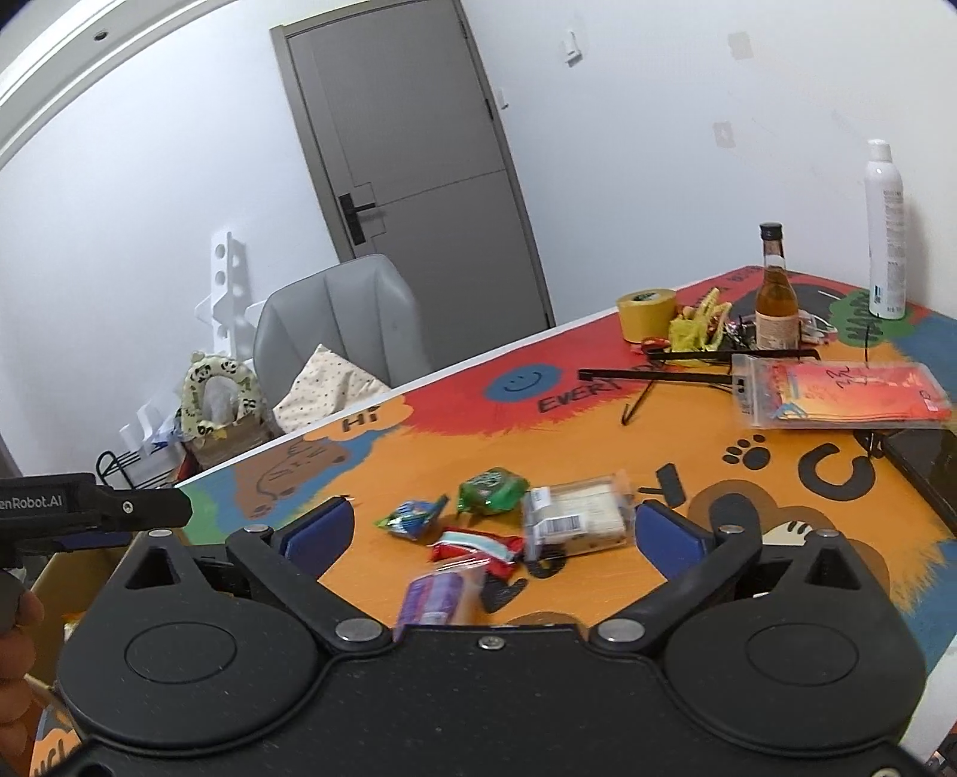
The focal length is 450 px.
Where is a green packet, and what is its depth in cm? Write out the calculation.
Location: (496, 489)
Opposite edges: (493, 467), (493, 514)
Apparent size = 514 - 467 = 47 px
Physical size ≈ 3.6 cm
Distance from the camera = focal length · physical size / apparent size = 450 · 3.6 / 47 = 34.5 cm
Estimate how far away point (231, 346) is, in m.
1.682
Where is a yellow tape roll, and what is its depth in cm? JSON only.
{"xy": [646, 314], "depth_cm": 52.4}
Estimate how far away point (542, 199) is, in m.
1.745
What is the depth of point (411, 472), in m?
0.435
